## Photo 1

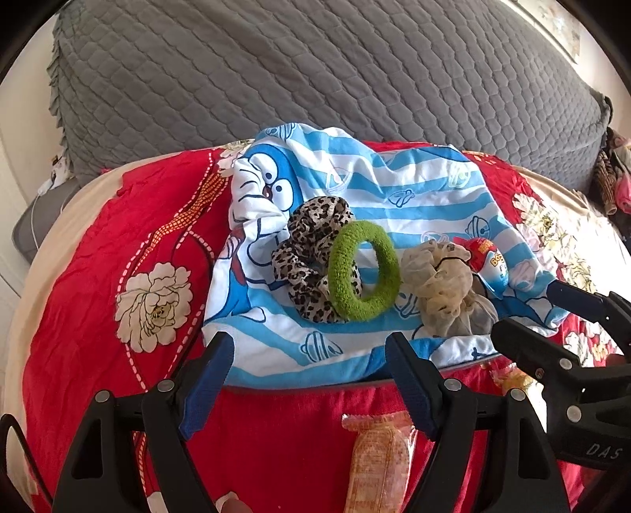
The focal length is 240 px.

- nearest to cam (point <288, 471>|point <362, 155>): Point <288, 471>.
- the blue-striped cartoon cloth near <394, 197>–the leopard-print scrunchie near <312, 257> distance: 13 cm.
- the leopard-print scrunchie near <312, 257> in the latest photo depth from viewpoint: 21 cm.
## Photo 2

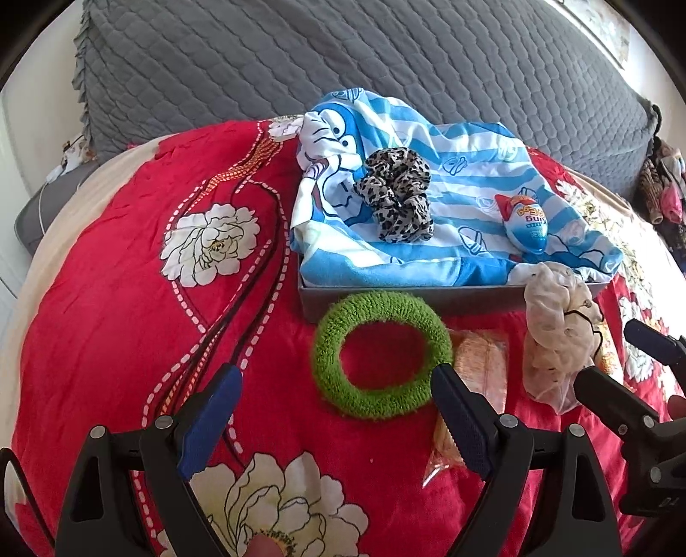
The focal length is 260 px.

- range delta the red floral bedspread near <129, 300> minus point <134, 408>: 4 cm.
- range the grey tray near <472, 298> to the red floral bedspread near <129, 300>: 25 cm.
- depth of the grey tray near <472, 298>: 16 cm.
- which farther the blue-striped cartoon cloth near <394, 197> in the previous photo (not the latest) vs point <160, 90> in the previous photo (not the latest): Point <160, 90> in the previous photo (not the latest).
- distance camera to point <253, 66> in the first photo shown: 33 cm.
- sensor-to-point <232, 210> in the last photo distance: 22 cm.
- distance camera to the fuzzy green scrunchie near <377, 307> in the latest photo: 14 cm.
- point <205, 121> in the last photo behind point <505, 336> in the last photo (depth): 25 cm.
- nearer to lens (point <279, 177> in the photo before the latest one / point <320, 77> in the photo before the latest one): Point <279, 177> in the photo before the latest one.
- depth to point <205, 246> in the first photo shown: 23 cm.
